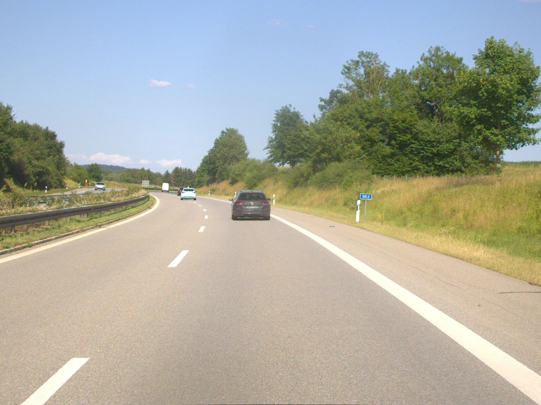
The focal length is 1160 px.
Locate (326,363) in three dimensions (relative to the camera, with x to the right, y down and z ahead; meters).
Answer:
(0.50, 1.42, 10.25)

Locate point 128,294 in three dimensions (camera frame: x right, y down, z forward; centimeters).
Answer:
(-206, 133, 1688)

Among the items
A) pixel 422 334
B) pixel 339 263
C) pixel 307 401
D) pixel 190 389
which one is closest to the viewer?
pixel 307 401

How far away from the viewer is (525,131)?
192ft

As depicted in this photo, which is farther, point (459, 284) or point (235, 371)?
point (459, 284)

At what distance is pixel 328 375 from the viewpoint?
31.5 feet

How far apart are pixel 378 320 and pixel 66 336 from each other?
370 cm

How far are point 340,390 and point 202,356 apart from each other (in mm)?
2238

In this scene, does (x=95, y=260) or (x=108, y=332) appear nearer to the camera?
(x=108, y=332)

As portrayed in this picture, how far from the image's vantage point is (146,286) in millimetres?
18448

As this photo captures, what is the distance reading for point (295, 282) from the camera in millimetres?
19212

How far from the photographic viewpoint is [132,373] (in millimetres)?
9742

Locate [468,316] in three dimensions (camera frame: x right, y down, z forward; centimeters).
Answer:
(240, 137, 1408)

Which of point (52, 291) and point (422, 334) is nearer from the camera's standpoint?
point (422, 334)

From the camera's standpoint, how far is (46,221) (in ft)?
111

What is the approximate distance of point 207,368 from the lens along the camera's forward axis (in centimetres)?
1007

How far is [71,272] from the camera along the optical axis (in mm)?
21382

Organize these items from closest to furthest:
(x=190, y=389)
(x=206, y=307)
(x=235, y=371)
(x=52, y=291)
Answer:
(x=190, y=389) → (x=235, y=371) → (x=206, y=307) → (x=52, y=291)

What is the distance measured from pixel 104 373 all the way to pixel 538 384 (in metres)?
3.57

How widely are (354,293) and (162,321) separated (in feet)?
14.8

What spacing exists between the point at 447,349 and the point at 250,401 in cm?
330

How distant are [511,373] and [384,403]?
6.13 feet

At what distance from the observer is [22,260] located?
82.0 feet
